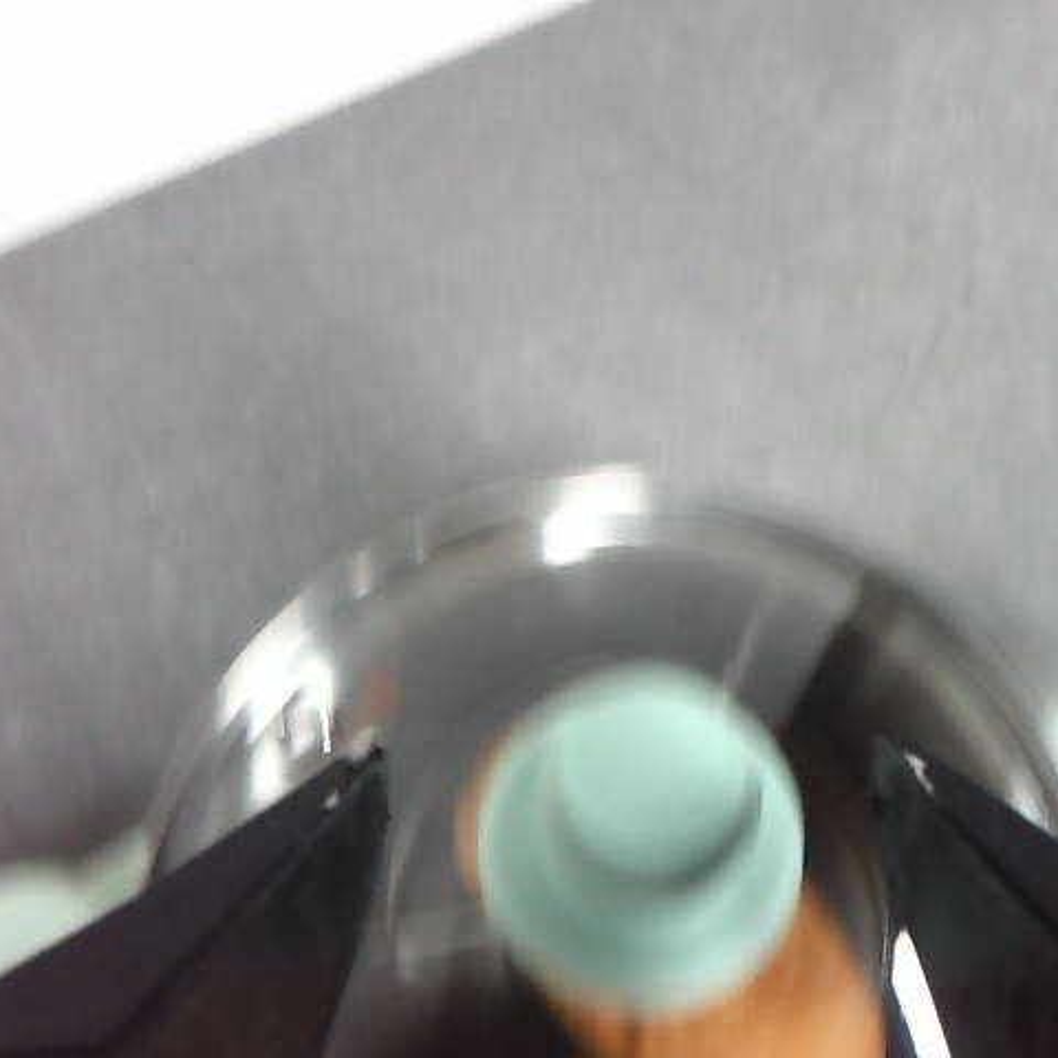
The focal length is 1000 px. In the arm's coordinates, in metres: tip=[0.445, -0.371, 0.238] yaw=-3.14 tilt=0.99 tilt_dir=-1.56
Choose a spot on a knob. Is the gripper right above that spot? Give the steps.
Knob: at (640, 834)
Spot straight below the gripper: (643, 807)
Gap right in the picture ≈ 0.000 m
Gap up in the picture ≈ -0.003 m
Picture right, in the arm's axes = (cos(yaw), sin(yaw)) = (cos(-3.14), sin(-3.14)) = (-1.000, -0.002)
Picture up, in the arm's axes = (-sin(yaw), cos(yaw)) = (0.002, -1.000)
Move = gap right × picture right + gap up × picture up = 0.000 × (-1.000, -0.002) + (-0.003) × (0.002, -1.000) = (0.000, 0.003) m
Goal = tip + move = (0.445, -0.371) + (0.000, 0.003) = (0.445, -0.368) m
Length of the move = √(0.000² + 0.003²) = 0.003 m
Lined up (within 0.02 m)? 0.003 < 0.02, so yes
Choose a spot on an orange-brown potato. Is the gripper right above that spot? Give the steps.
Orange-brown potato: at (761, 999)
Spot straight below the gripper: (643, 807)
Gap right in the picture ≈ 0.019 m
Gap up in the picture ≈ -0.012 m
Picture right, in the arm's axes = (cos(yaw), sin(yaw)) = (cos(-3.14), sin(-3.14)) = (-1.000, -0.002)
Picture up, in the arm's axes = (-sin(yaw), cos(yaw)) = (0.002, -1.000)
Move = gap right × picture right + gap up × picture up = 0.019 × (-1.000, -0.002) + (-0.012) × (0.002, -1.000) = (-0.019, 0.012) m
Goal = tip + move = (0.445, -0.371) + (-0.019, 0.012) = (0.426, -0.359) m
Length of the move = √((-0.019)² + 0.012²) = 0.022 m
Lined up (within 0.02 m)? 0.022 ≥ 0.02, so no
